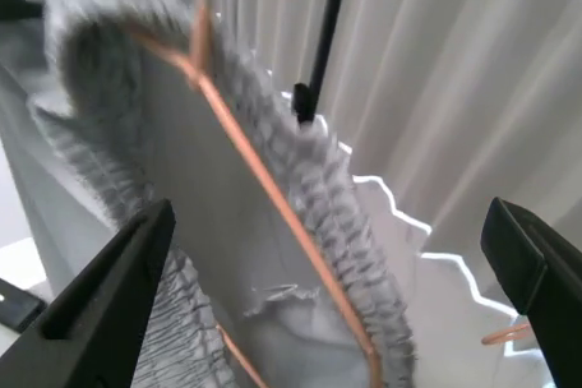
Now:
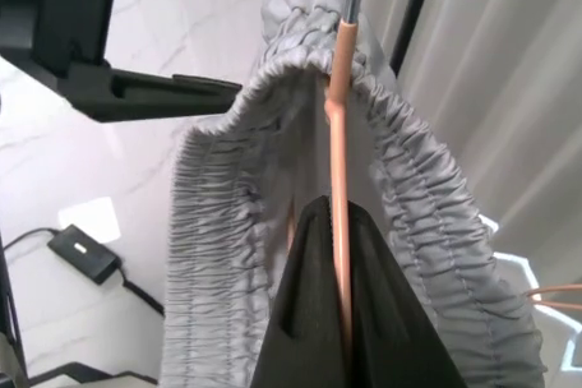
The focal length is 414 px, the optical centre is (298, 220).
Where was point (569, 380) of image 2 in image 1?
[513, 365]
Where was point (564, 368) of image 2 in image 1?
[507, 353]
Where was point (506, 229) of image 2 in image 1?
[437, 230]
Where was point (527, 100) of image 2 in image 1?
[443, 106]
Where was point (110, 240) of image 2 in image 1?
[33, 284]
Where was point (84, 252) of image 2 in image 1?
[2, 299]
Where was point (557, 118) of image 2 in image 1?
[471, 121]
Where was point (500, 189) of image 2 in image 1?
[429, 192]
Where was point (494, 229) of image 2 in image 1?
[428, 231]
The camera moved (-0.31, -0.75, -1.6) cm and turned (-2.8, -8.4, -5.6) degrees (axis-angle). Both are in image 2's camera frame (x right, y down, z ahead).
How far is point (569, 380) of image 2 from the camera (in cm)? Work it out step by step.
Same point in image 1: (513, 365)
Lens distortion: small
With the camera's turn undone = (513, 365) rotated by (2.8, 8.4, 5.6) degrees = (576, 379)
Shift in x = 576 − 569 = 7 px, too small to triangulate
Depth ≈ 118.4 cm
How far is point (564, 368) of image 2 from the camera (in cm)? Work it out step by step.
Same point in image 1: (507, 353)
Lens distortion: small
With the camera's turn undone = (507, 353) rotated by (2.8, 8.4, 5.6) degrees = (571, 366)
Shift in x = 571 − 564 = 7 px, too small to triangulate
Depth ≈ 120.2 cm
